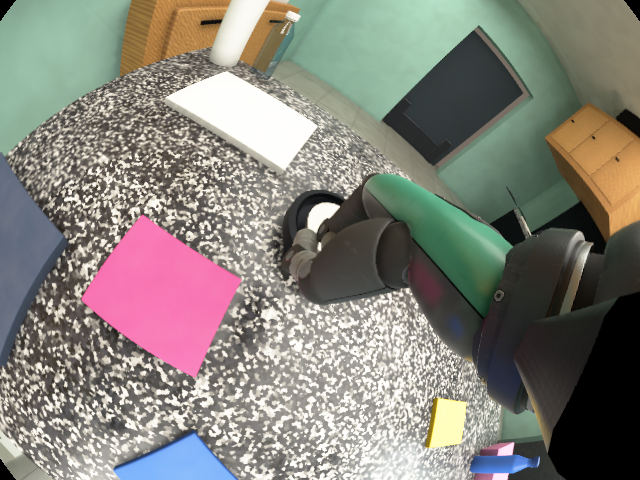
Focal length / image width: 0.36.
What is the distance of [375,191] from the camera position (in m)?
0.130

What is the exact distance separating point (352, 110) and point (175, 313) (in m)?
3.194

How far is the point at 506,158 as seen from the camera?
273.6 cm

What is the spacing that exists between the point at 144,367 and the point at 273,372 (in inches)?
5.04

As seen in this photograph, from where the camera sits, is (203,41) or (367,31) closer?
(203,41)

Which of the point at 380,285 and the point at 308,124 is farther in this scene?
the point at 308,124

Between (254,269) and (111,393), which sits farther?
(254,269)

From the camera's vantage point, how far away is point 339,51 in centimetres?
242.9

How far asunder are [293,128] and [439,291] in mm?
398

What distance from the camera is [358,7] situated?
187.5 centimetres

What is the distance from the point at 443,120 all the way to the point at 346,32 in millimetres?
1930

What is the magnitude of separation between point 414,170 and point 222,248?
10.298 feet

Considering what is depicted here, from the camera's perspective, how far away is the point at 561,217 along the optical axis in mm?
1653

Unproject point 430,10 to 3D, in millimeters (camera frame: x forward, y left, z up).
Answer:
(1636, -1362, 2829)

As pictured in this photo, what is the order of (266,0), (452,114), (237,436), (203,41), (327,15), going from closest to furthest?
1. (237,436)
2. (266,0)
3. (203,41)
4. (327,15)
5. (452,114)

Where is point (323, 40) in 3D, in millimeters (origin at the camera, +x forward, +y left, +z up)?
(2346, -47, 2693)

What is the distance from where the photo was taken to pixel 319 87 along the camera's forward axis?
261.7cm

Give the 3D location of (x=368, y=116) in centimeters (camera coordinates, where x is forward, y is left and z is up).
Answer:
(297.3, -69.3, 176.6)

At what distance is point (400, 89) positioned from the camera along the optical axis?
262.3 centimetres

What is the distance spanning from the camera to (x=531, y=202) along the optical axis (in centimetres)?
298.9

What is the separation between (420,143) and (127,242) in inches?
155.90

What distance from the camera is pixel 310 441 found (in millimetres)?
185

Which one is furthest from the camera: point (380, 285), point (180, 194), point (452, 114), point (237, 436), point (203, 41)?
point (452, 114)
